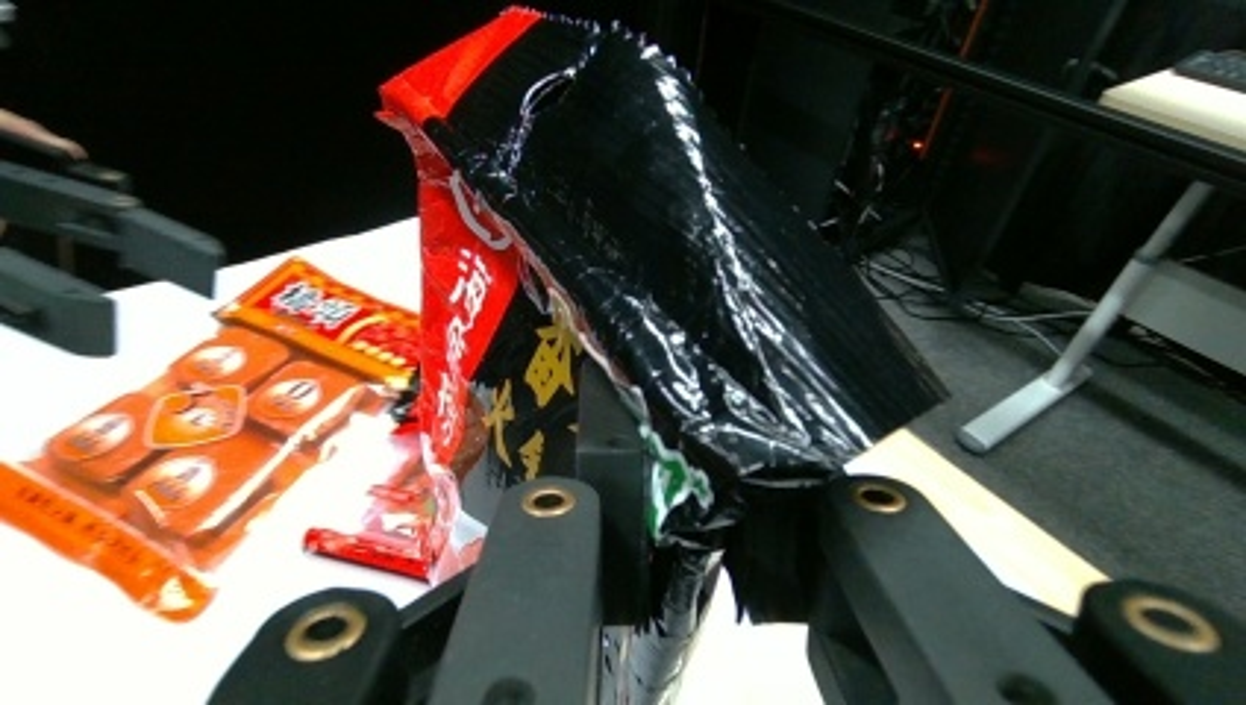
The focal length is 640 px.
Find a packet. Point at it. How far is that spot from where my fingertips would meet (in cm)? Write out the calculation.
Where the fingertips would meet: pixel (672, 389), depth ≈ 11.2 cm
Packet: pixel (148, 483), depth ≈ 36.6 cm
Ahead = object depth − fingertip depth = 36.6 − 11.2 = 25.4 cm
Right of the fingertips ≈ -28.2 cm
Down from the fingertips ≈ 6.9 cm
Total distance = √(ahead² + right² + down²) = √(25.4² + (-28.2)² + 6.9²) = 38.6 cm
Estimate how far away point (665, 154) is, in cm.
8.7
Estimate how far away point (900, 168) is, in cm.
188.3
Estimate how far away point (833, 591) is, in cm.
7.2
